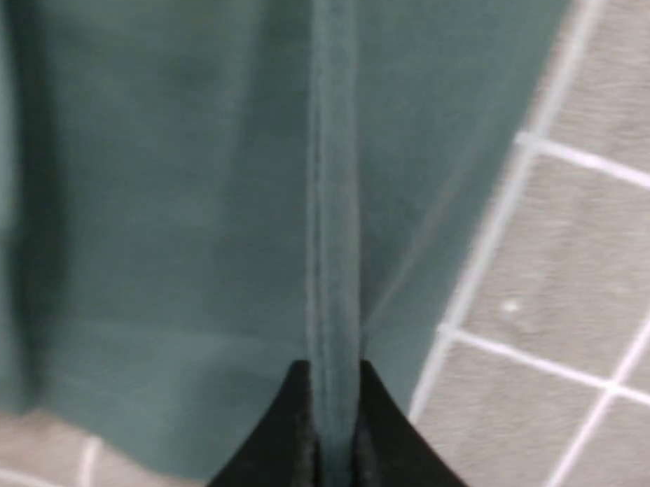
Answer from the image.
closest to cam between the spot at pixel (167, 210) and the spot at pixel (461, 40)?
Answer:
The spot at pixel (461, 40)
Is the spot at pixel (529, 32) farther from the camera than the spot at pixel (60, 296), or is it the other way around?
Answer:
The spot at pixel (60, 296)
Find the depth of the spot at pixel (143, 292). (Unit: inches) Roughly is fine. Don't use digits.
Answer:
Six inches
